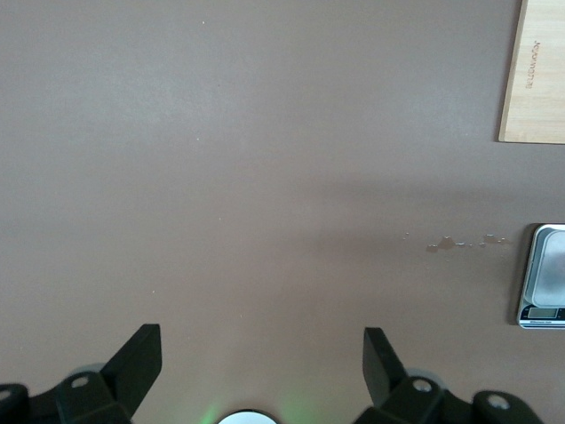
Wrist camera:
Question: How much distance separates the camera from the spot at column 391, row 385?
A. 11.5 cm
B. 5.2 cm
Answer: A

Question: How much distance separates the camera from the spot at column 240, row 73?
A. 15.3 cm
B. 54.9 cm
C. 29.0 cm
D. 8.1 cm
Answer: B

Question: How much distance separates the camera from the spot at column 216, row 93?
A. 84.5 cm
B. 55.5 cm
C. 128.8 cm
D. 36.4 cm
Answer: B

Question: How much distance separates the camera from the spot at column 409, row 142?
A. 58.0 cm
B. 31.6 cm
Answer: A

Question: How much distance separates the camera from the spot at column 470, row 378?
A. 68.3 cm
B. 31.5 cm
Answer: A

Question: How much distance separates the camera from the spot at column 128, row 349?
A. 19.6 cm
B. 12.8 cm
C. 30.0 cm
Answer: B

